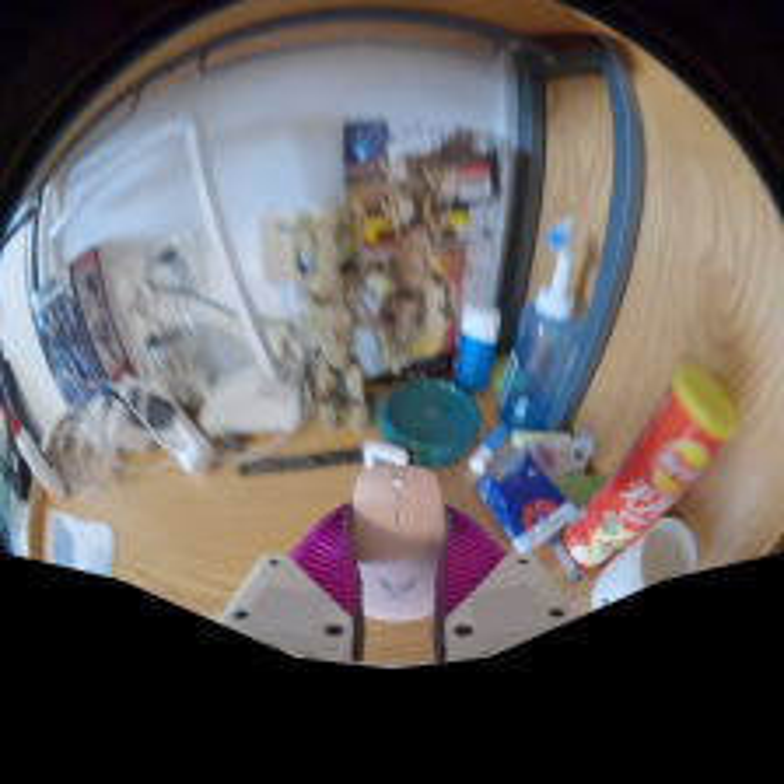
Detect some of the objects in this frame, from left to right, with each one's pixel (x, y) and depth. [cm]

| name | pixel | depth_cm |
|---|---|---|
| white power strip | [155, 411] | 30.2 |
| black ruler | [351, 456] | 35.3 |
| teal round container | [435, 421] | 35.7 |
| blue white bottle | [477, 334] | 35.7 |
| blue snack packet | [519, 495] | 28.5 |
| clear blue bottle | [547, 334] | 28.2 |

